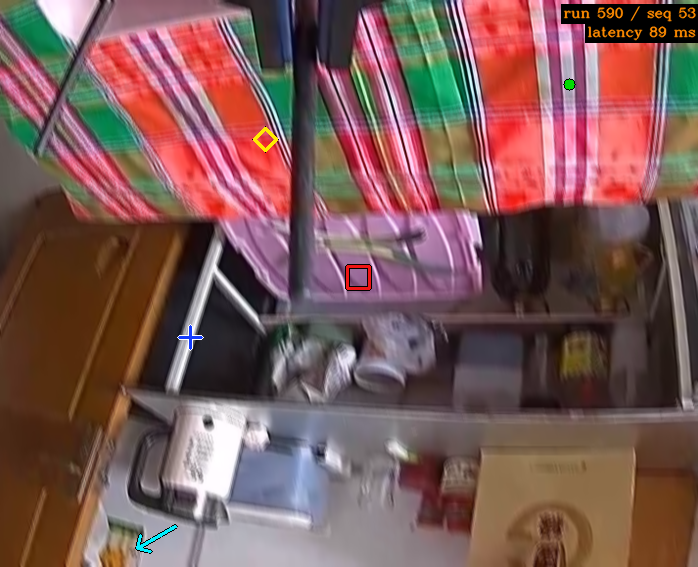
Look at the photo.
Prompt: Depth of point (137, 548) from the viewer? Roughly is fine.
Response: About 1548 millimeters.

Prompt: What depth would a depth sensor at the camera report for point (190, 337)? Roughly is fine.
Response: About 1294 millimeters.

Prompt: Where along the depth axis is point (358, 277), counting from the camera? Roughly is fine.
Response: About 1431 millimeters.

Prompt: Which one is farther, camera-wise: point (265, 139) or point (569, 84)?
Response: Point (265, 139).

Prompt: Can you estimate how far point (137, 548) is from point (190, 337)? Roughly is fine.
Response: About 749 millimeters.

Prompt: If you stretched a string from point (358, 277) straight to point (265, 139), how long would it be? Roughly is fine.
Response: About 952 millimeters.

